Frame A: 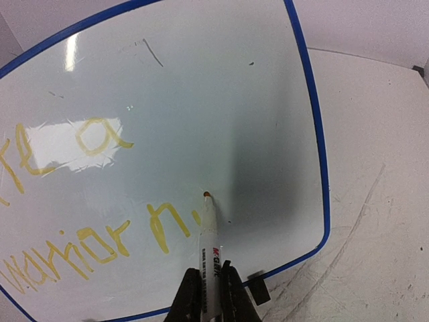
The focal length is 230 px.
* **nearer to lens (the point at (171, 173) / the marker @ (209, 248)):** The marker @ (209, 248)
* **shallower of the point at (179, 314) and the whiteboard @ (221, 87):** The point at (179, 314)
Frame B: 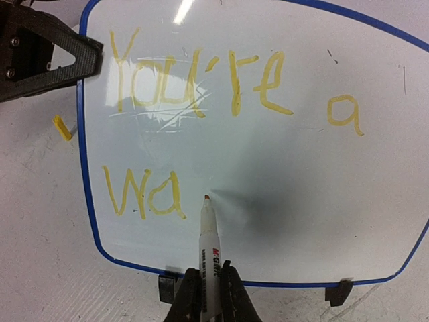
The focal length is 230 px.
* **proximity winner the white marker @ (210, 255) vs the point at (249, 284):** The white marker @ (210, 255)
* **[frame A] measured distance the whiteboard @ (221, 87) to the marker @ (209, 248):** 7.8 centimetres
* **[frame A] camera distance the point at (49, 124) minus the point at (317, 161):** -3.3 centimetres
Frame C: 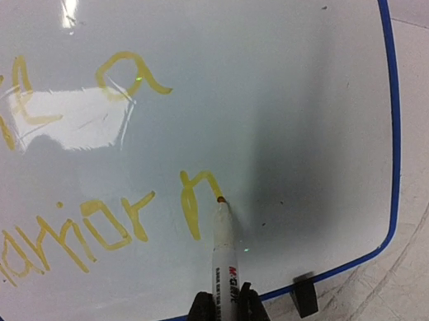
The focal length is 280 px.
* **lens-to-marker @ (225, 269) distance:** 9.8 centimetres
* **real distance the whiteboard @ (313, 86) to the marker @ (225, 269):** 8.4 centimetres
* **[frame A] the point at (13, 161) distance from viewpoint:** 10.3 centimetres
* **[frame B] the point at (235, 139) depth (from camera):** 13.6 centimetres
